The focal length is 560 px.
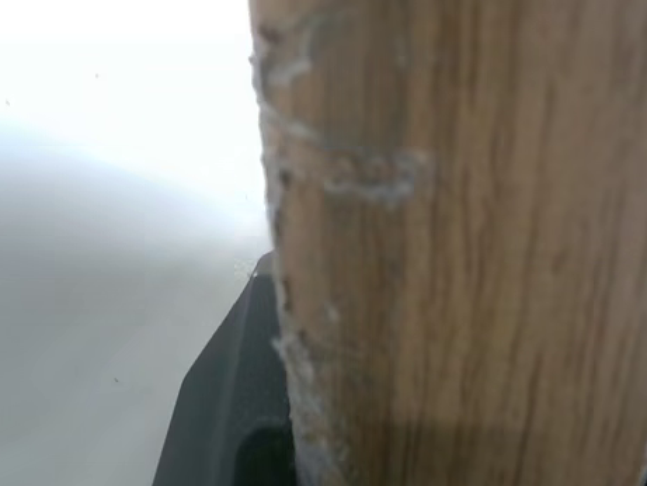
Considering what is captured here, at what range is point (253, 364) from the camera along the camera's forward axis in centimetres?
6.6

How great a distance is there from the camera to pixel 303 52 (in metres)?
0.041

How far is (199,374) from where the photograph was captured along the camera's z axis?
6.7cm

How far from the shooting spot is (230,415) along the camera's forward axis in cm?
6.1

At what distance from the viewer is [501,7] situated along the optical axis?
0.037 metres
